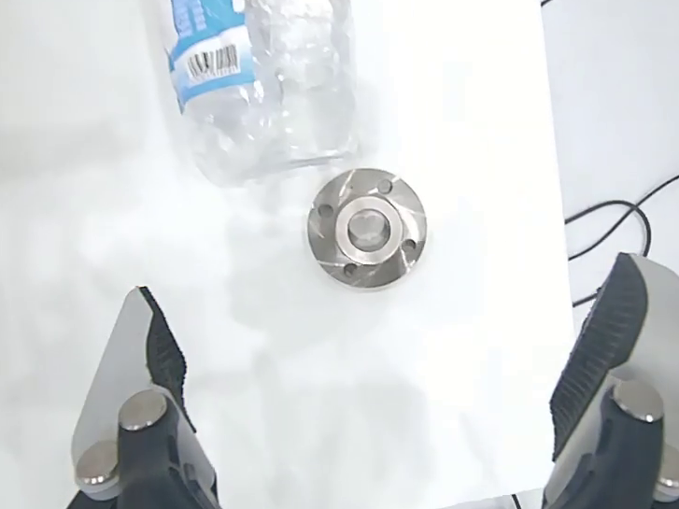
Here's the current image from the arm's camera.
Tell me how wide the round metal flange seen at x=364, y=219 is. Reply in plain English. Close to 5.6cm.
